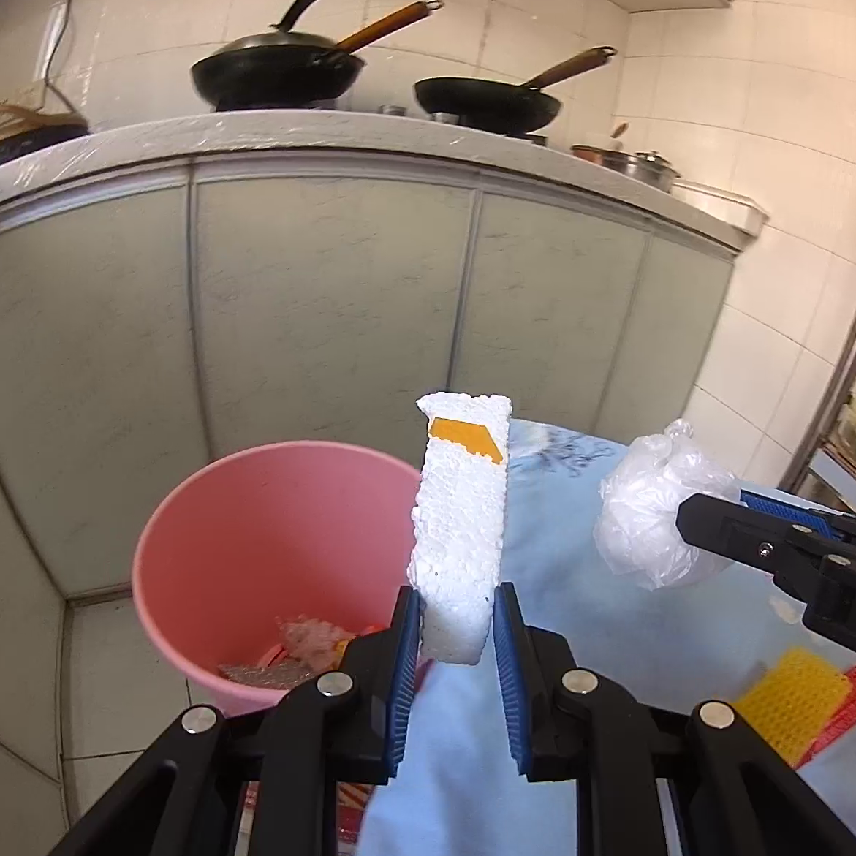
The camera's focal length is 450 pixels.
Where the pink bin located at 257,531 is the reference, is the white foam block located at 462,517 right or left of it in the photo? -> right
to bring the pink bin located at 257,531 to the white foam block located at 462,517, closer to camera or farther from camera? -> closer
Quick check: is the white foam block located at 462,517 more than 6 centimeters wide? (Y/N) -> N
